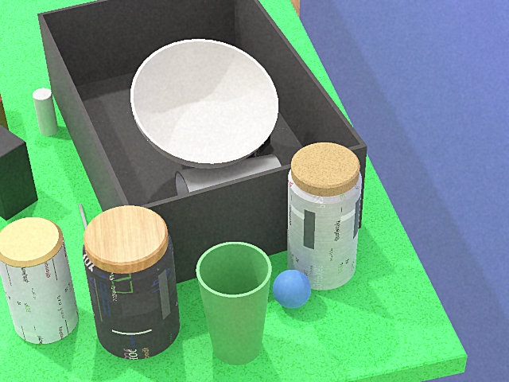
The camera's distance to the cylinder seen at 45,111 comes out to 1.3m.
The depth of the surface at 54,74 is 1.3m.
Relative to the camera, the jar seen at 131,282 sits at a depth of 1.0m.
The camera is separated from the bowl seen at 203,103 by 1.2m.
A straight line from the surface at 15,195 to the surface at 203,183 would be 0.2m long.
